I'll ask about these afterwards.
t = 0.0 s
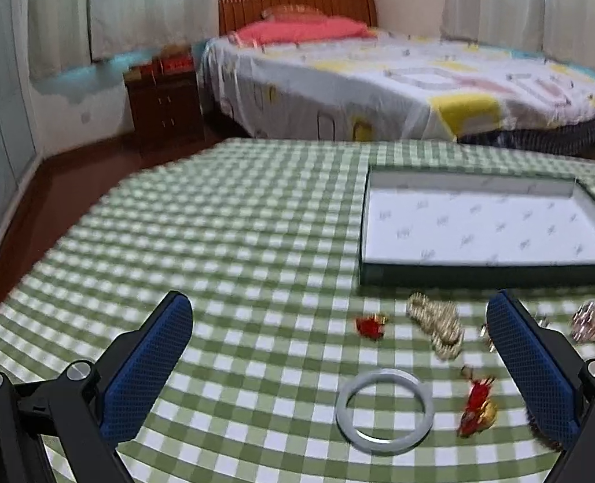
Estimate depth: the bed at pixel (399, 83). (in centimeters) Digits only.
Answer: 77.4
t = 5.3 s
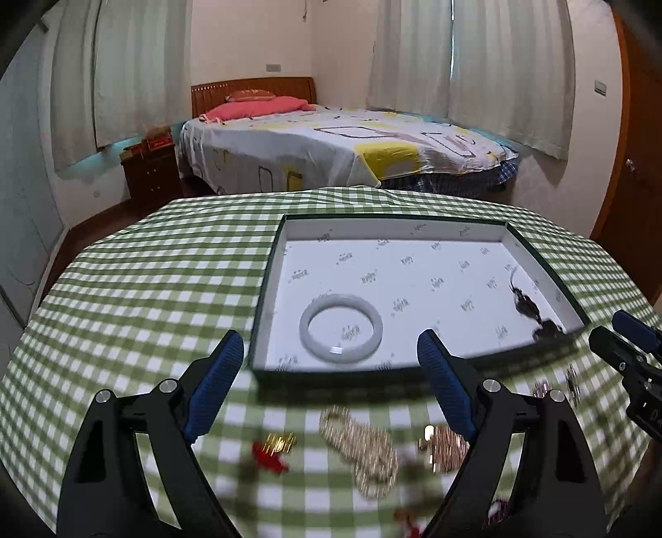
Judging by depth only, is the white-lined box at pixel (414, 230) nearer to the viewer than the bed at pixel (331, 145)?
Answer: yes
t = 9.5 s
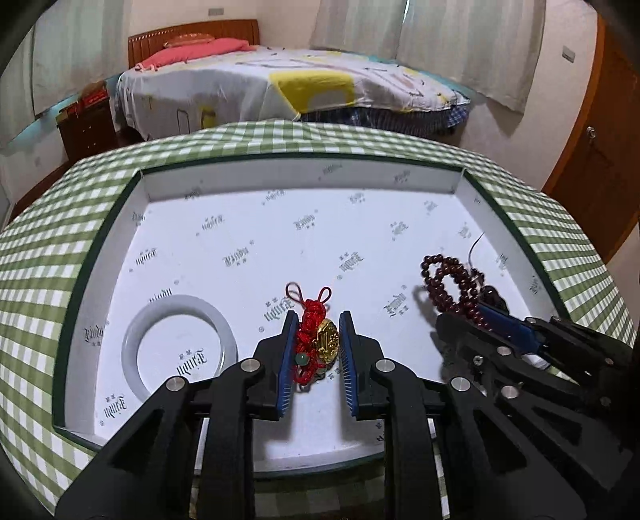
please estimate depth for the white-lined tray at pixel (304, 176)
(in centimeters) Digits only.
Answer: 20.6
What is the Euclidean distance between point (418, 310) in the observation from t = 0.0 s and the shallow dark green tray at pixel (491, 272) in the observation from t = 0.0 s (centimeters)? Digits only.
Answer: 7.8
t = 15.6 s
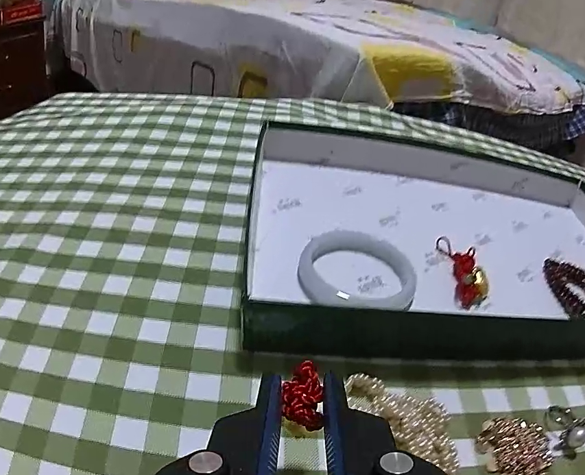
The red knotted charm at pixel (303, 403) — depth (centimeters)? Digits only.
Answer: 11.4
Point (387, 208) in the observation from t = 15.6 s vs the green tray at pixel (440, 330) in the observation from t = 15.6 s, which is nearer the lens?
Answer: green tray at pixel (440, 330) in the observation from t = 15.6 s
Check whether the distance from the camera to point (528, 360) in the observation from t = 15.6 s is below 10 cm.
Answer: no
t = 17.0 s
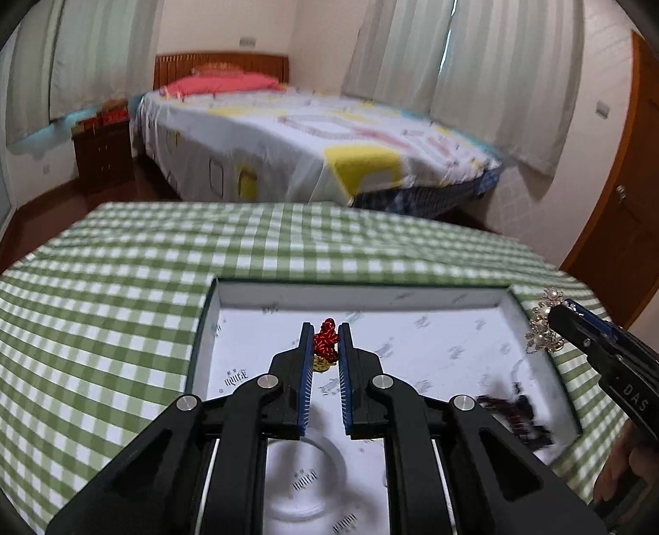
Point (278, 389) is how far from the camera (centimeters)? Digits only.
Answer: 7.1
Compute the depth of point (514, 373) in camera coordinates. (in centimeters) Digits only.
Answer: 20.7
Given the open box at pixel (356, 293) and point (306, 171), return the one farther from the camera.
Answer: point (306, 171)
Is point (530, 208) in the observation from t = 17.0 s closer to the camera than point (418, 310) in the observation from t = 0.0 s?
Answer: no
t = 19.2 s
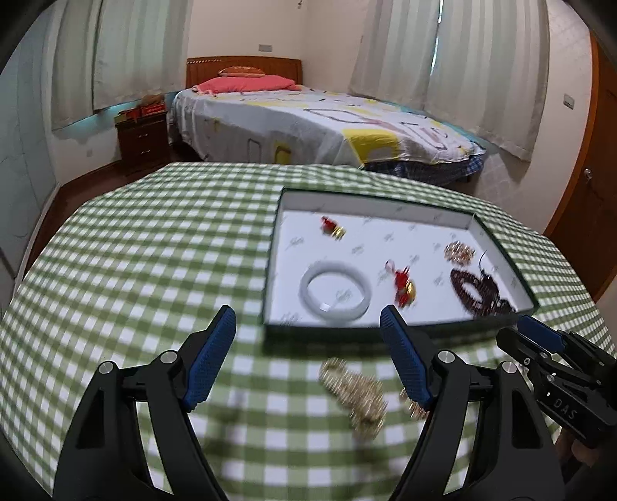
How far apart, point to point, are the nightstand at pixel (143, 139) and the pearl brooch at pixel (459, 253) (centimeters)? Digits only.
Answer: 210.8
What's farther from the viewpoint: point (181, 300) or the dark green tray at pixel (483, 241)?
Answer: dark green tray at pixel (483, 241)
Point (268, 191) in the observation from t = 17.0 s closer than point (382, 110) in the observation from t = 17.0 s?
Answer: yes
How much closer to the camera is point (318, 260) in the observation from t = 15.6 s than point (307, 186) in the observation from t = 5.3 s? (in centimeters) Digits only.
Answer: 39.4
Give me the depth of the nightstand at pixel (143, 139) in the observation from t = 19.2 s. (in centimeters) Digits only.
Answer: 141.6
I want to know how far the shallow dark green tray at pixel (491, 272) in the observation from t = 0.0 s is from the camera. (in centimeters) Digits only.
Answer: 29.2
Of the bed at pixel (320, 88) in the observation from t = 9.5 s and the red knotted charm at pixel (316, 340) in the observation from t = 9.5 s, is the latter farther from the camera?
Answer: no
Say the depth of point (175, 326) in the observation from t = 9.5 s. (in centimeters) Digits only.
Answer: 11.9
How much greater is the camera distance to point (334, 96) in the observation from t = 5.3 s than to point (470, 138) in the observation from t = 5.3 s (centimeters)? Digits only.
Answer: 107.1
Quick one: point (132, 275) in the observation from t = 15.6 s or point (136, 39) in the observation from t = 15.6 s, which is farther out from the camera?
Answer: point (136, 39) in the observation from t = 15.6 s
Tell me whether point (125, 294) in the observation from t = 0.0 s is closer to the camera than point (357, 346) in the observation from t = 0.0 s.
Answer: no
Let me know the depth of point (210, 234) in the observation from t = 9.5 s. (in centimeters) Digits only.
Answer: 16.6
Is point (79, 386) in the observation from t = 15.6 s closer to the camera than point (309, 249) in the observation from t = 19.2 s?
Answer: yes
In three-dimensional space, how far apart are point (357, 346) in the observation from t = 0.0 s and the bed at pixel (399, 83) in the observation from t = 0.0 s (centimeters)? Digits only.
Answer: 70.6
